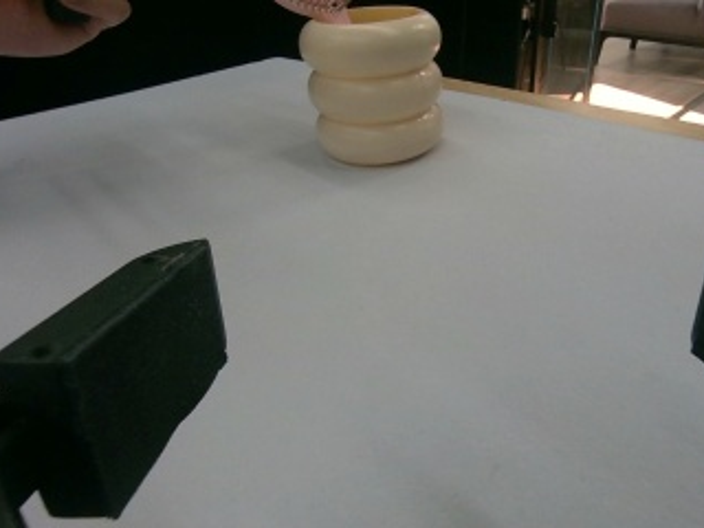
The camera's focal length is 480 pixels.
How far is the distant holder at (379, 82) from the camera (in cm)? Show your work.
Actual span ≈ 9.7 cm
Opposite edges: (309, 85), (441, 85)
Span in pixels = 441 - 309 = 132 px
Distance from the camera = focal length · actual span / span in pixels = 480 · 9.7 / 132 = 35.3 cm
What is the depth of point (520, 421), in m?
0.17
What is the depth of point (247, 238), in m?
0.29
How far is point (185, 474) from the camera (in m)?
0.17
